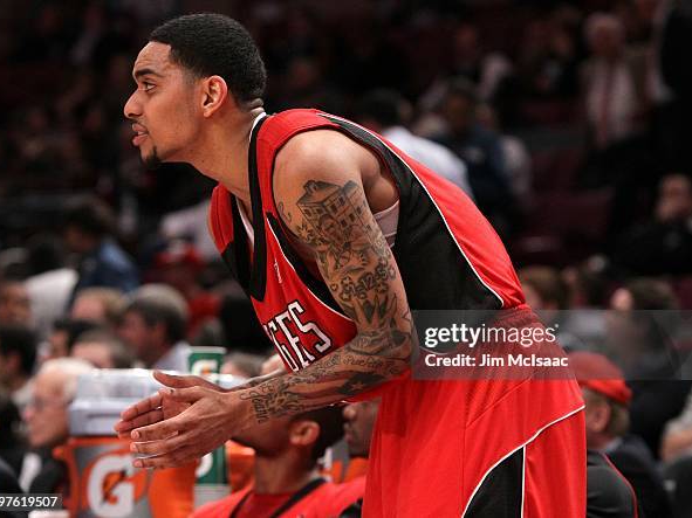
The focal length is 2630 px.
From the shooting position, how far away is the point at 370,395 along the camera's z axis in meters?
5.56

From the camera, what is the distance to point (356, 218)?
5145 mm

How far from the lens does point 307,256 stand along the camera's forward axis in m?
5.53

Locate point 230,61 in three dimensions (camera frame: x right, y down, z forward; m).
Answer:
(-0.25, -0.42, 5.57)

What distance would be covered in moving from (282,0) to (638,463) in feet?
66.1

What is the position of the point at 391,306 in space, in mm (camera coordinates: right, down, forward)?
(90, 95, 5191)

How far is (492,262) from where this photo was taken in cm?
557

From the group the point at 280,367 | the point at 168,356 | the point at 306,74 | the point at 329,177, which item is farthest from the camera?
the point at 306,74

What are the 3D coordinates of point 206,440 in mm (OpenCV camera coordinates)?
(-275, 359, 5191)

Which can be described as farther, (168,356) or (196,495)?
(168,356)

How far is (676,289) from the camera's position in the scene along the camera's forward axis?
14.4 meters

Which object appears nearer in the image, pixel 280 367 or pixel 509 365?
pixel 509 365

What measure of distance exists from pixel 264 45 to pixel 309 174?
20.5 m

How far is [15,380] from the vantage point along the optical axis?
569 inches

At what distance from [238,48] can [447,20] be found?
62.9 feet

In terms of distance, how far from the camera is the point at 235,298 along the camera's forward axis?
1380 centimetres

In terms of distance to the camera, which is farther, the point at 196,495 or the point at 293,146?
the point at 196,495

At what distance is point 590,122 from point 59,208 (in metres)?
6.12

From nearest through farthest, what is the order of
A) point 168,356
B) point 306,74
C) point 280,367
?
point 280,367
point 168,356
point 306,74

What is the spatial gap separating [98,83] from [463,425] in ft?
71.9

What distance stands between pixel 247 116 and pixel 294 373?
63cm

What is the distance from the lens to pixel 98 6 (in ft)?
95.2

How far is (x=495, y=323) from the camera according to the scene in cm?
551
